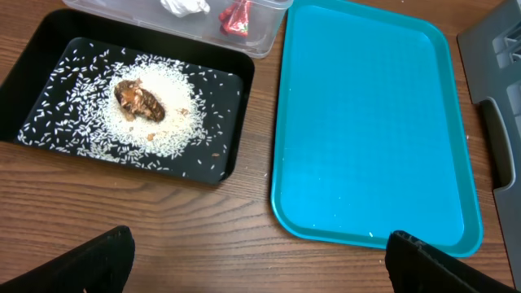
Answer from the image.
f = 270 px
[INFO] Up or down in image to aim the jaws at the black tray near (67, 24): Up.
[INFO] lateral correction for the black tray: Left.
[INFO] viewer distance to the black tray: 344 mm.
